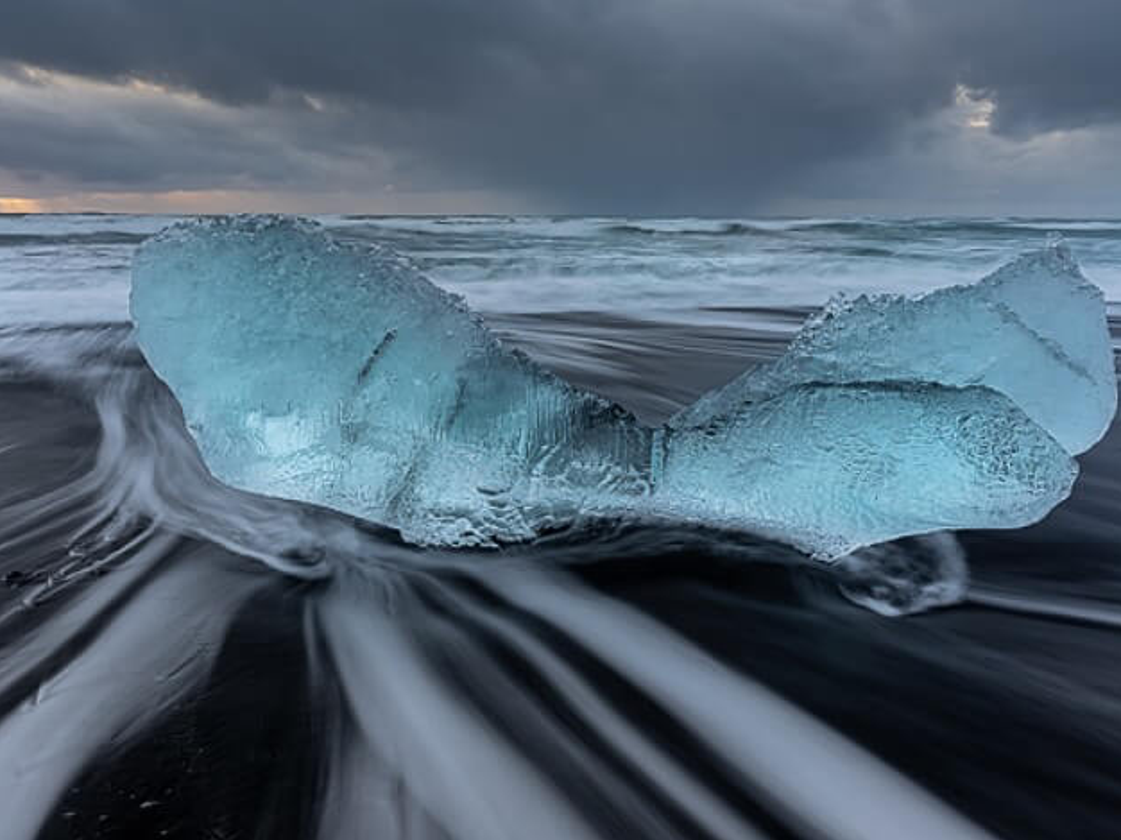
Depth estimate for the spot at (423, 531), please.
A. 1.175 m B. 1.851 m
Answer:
A
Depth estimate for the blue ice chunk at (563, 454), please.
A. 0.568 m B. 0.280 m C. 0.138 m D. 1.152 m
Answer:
D
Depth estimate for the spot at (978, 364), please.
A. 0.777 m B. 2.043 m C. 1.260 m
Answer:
C
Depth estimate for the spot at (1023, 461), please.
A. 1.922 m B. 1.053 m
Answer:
B
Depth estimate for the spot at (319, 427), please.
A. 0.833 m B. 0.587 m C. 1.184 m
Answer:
C
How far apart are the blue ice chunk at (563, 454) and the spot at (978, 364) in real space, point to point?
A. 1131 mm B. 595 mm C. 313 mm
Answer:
B
